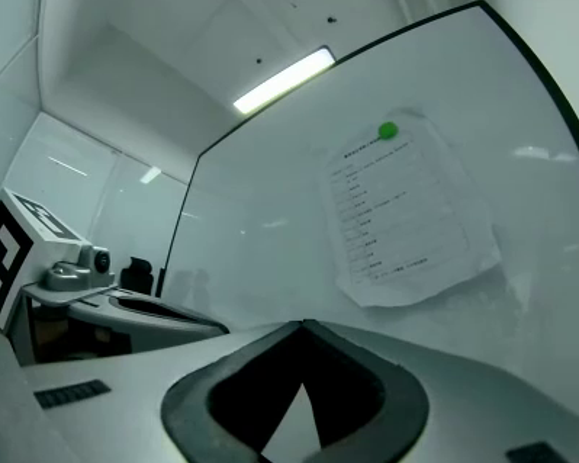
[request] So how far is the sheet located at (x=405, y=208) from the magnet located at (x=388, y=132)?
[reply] About 13.7 cm
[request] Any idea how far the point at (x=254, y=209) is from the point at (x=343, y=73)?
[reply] About 40.3 cm
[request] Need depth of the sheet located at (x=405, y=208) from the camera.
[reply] About 26.9 cm
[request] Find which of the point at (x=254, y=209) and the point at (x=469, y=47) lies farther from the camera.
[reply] The point at (x=254, y=209)
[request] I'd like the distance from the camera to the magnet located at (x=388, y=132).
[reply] About 31.3 cm
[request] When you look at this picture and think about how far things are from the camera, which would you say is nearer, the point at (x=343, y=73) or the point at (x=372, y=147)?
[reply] The point at (x=372, y=147)
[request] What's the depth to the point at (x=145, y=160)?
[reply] About 262.7 cm
